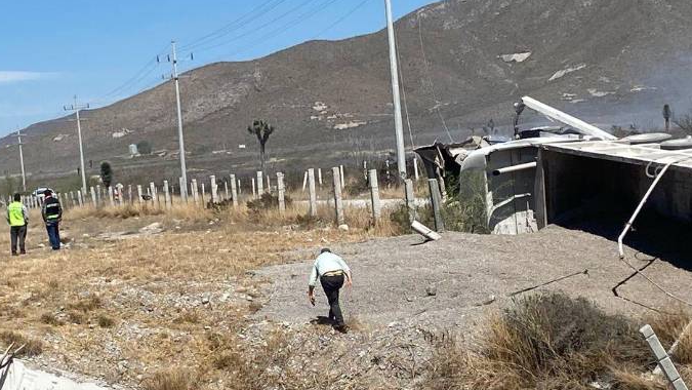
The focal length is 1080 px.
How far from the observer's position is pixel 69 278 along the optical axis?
1895 centimetres

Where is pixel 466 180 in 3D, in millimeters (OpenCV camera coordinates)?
(2686, -329, 23920)

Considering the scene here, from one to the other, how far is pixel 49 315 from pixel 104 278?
312 centimetres

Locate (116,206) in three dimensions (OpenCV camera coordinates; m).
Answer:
(-10.04, 0.52, 46.93)

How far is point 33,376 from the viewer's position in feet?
43.8

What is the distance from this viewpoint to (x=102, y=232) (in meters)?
37.7

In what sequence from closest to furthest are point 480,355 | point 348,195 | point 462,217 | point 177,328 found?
point 480,355 → point 177,328 → point 462,217 → point 348,195

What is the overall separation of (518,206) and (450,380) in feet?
37.1

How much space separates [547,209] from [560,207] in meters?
0.45

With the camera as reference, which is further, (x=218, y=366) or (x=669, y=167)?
(x=669, y=167)

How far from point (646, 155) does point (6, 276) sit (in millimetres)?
11546

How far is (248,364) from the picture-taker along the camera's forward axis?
1437 cm

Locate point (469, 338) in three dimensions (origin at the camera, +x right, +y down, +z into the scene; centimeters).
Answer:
(158, 184, 1383)

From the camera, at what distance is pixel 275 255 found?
2186cm

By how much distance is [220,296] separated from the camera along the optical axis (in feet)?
56.7

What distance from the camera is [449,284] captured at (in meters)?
16.7

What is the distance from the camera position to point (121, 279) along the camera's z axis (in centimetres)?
1877

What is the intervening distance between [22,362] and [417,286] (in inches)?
245

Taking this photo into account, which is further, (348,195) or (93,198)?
(93,198)

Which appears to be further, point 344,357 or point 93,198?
point 93,198

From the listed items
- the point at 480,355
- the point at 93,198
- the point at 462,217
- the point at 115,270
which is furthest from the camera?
the point at 93,198

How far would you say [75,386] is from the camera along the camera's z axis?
13470 mm

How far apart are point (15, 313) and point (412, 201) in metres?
12.1
